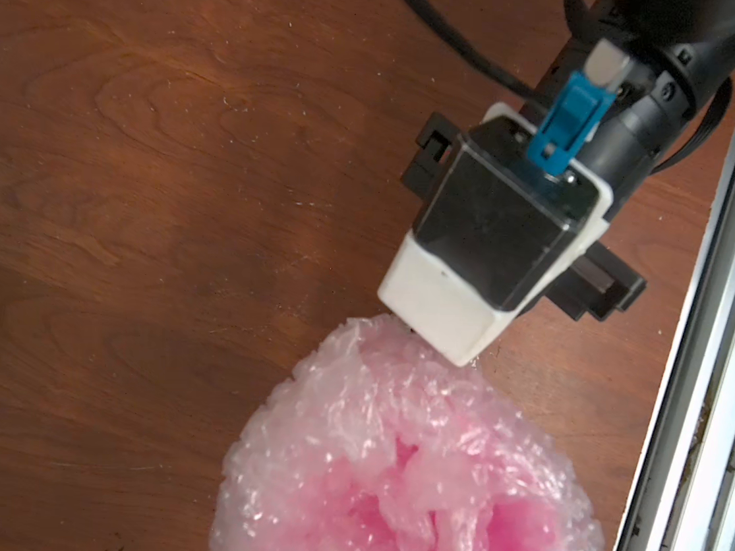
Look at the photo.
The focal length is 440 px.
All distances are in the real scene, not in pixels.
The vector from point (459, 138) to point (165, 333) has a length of 234 mm.
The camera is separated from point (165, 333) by 281 mm.
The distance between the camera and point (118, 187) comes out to 295 mm.
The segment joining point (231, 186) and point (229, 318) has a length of 77 mm.
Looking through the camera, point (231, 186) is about 295 mm away.
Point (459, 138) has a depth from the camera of 108 mm.
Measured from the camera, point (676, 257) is 292 mm away.
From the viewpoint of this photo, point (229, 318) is 283 mm away.
